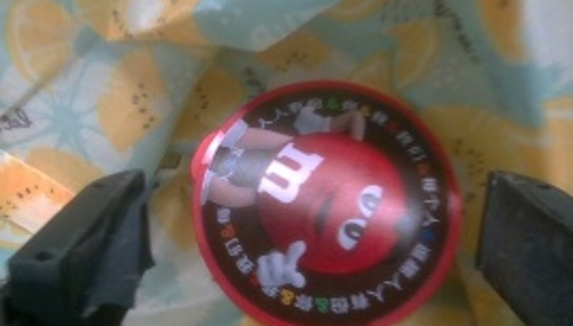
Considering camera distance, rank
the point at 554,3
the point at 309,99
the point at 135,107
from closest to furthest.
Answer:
the point at 554,3 → the point at 309,99 → the point at 135,107

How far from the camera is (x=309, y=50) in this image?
0.547ft

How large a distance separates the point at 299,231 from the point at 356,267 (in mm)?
16

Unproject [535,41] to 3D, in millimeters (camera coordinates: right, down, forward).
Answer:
(56, -27, 105)

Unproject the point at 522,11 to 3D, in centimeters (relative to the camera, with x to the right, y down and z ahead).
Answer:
(5.2, -3.4, 10.4)

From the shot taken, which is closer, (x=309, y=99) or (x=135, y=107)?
(x=309, y=99)

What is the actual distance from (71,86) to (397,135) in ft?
0.321

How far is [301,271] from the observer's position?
110 mm

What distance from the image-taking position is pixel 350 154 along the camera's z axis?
0.118 meters

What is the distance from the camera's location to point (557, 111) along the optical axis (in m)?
0.107

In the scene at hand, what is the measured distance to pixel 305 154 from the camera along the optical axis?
11.8 centimetres

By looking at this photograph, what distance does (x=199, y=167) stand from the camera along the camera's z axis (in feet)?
0.392

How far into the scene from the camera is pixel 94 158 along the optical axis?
0.467 ft

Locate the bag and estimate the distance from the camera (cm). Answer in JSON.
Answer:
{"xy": [84, 13], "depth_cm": 13.4}

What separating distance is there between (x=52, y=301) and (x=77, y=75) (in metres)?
0.094

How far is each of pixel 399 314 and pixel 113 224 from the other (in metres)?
0.066

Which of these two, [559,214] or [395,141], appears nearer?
[559,214]

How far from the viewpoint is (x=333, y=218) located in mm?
113
